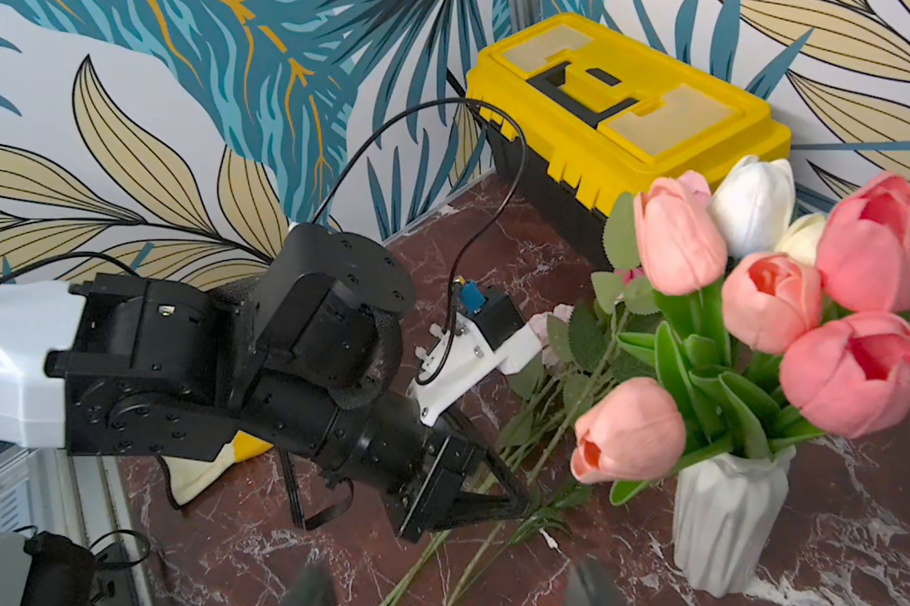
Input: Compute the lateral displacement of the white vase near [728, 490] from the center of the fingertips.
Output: Right 16.0 centimeters.
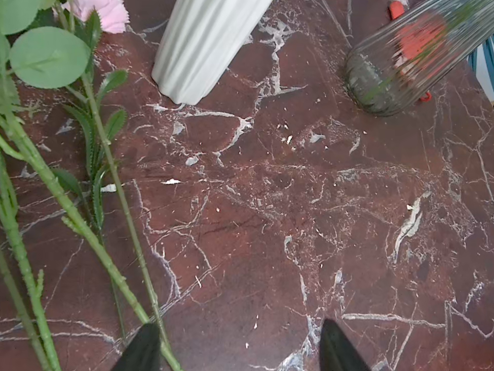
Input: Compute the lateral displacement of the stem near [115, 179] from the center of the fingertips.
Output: Left 8.8 centimeters.
